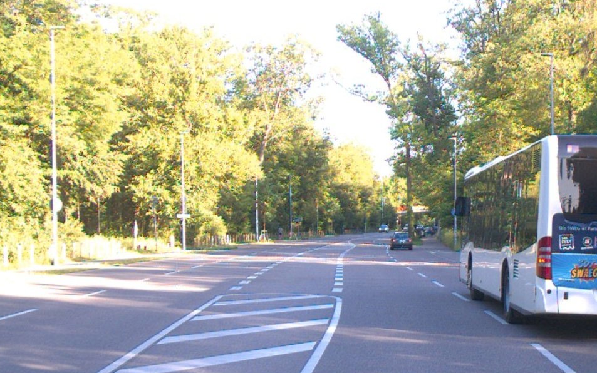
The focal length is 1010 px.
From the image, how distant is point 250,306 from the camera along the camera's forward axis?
1982cm

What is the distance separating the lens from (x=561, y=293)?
13371 millimetres

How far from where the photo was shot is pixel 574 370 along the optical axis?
36.3ft

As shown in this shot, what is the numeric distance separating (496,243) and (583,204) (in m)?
5.93

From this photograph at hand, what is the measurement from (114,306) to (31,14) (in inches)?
1687

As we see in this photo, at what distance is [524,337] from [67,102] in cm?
3655

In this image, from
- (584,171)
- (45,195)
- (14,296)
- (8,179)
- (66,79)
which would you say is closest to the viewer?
(584,171)

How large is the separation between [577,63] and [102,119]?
132 feet

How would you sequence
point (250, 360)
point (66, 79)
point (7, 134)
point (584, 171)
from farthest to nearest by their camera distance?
point (66, 79) > point (7, 134) > point (584, 171) > point (250, 360)

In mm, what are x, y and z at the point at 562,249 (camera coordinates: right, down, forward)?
(3547, 802, 13343)

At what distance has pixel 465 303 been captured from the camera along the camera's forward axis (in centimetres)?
2120

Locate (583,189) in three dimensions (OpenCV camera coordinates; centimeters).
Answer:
(386, 4, 1343)

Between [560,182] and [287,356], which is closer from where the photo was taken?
[287,356]

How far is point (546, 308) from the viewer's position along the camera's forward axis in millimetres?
13542

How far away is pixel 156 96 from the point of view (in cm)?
8026

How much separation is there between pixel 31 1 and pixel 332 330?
3936cm

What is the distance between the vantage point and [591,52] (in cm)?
7189

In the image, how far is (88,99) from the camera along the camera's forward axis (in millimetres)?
49675

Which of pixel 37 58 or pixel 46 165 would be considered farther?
pixel 46 165

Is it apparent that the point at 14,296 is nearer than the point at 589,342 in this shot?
No

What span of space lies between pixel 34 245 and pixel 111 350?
3336 cm

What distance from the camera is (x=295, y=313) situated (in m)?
18.3

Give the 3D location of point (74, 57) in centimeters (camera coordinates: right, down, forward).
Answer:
(-1023, -567, 4838)
